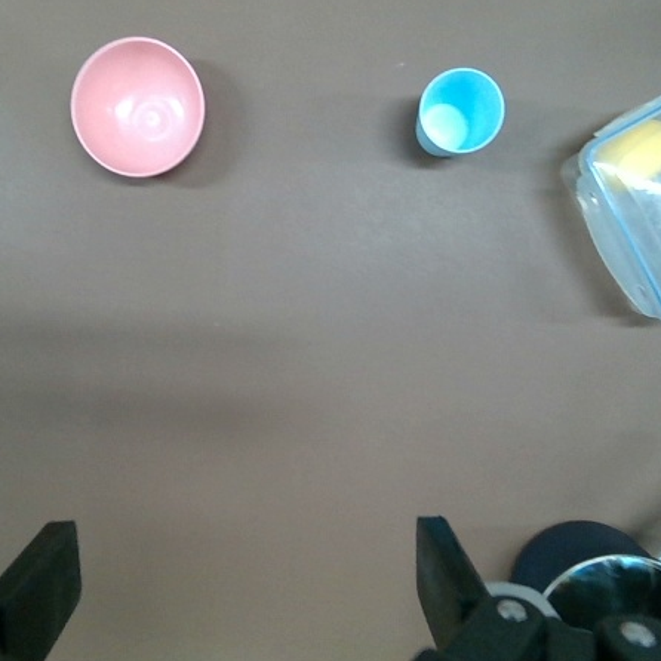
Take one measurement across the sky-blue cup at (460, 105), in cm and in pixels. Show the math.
Actual size ≈ 8.6 cm
Edges: (460, 68), (460, 153)
Size in pixels = 153 − 68 = 85 px
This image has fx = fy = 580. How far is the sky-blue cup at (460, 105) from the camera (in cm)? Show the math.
Distance from the camera = focal length × actual size / size in pixels = 580 × 8.6 / 85 = 58.7 cm
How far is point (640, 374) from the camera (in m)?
0.614
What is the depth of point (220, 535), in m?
0.660
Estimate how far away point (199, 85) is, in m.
0.559
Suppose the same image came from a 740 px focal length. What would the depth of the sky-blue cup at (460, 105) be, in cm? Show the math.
Distance from the camera = focal length × actual size / size in pixels = 740 × 8.6 / 85 = 74.9 cm
